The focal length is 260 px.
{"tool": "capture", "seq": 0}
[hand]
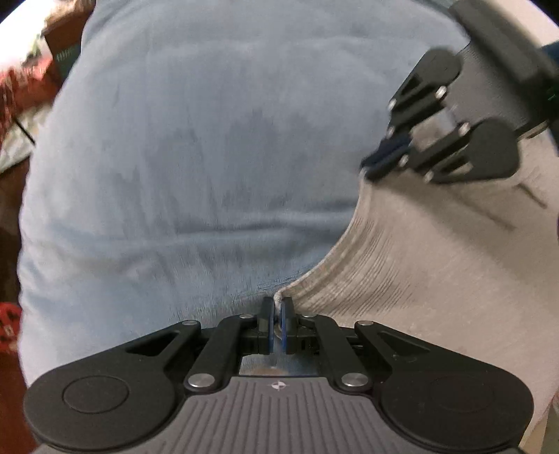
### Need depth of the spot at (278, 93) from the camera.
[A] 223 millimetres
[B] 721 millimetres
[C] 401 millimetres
[A] 223 millimetres

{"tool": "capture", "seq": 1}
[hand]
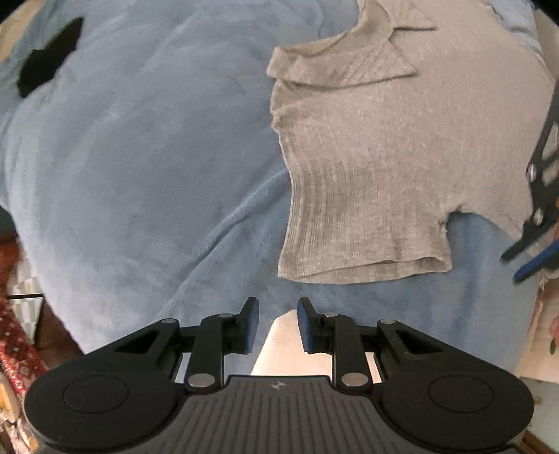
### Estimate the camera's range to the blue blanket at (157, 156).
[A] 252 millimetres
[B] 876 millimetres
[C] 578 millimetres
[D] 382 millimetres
[A] 252 millimetres

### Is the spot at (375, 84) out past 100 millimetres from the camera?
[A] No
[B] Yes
[B] Yes

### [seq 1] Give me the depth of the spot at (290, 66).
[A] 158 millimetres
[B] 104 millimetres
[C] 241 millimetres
[C] 241 millimetres

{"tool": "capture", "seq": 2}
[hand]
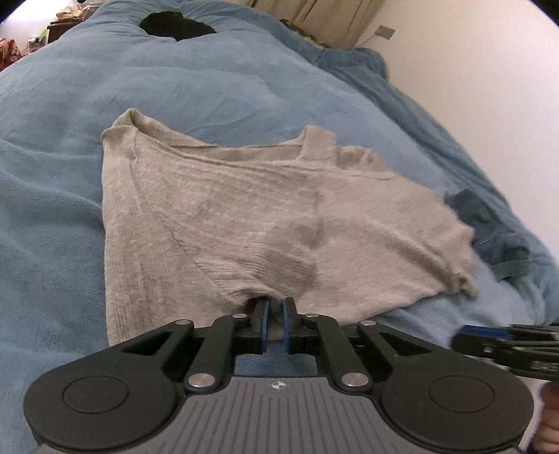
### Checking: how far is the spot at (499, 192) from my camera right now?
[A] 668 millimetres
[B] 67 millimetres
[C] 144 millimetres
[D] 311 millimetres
[A] 668 millimetres

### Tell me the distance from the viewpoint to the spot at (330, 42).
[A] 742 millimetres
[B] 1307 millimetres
[B] 1307 millimetres

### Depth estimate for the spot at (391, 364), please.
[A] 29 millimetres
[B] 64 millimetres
[B] 64 millimetres

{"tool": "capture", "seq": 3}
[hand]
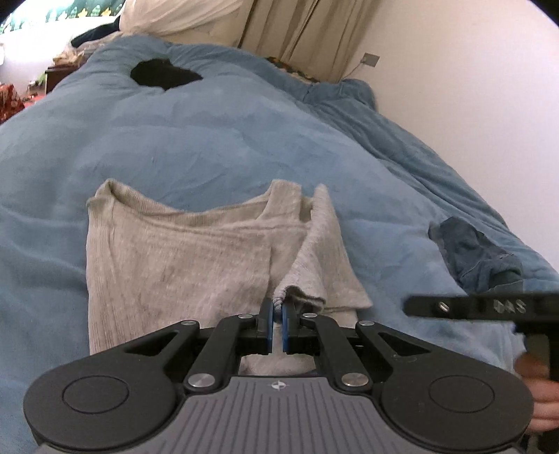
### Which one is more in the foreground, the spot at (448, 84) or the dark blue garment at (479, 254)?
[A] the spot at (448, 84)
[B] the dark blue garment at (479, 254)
[B] the dark blue garment at (479, 254)

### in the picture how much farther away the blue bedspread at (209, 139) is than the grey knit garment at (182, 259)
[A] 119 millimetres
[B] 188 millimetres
[B] 188 millimetres

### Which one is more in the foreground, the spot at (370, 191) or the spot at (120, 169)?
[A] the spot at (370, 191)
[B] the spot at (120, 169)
[B] the spot at (120, 169)

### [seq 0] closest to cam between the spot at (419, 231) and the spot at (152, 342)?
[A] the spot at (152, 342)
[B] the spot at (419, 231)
[A] the spot at (152, 342)

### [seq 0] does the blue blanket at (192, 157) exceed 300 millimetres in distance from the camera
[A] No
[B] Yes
[A] No

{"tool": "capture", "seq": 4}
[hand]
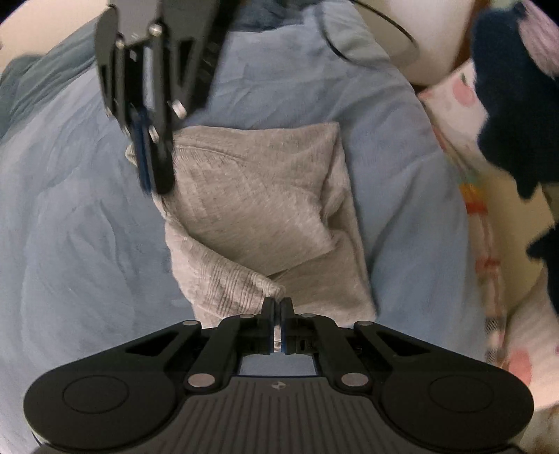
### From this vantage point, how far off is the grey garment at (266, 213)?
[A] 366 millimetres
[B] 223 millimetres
[B] 223 millimetres

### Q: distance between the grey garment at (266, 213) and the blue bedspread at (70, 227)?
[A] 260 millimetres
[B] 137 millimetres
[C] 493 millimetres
[A] 260 millimetres

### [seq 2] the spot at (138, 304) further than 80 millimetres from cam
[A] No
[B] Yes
[B] Yes

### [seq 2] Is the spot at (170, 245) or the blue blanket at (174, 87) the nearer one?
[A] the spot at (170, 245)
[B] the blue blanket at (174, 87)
[A] the spot at (170, 245)

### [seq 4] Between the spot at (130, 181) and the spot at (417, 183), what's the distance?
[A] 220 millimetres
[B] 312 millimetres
[B] 312 millimetres

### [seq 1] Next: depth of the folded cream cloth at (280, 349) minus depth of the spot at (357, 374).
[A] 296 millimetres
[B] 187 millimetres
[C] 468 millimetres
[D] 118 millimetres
[D] 118 millimetres

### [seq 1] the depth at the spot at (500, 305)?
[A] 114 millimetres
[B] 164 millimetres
[B] 164 millimetres

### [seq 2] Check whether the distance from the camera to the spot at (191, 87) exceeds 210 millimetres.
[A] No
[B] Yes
[B] Yes

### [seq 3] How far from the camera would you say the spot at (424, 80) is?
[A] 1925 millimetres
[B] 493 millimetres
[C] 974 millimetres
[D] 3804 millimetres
[C] 974 millimetres

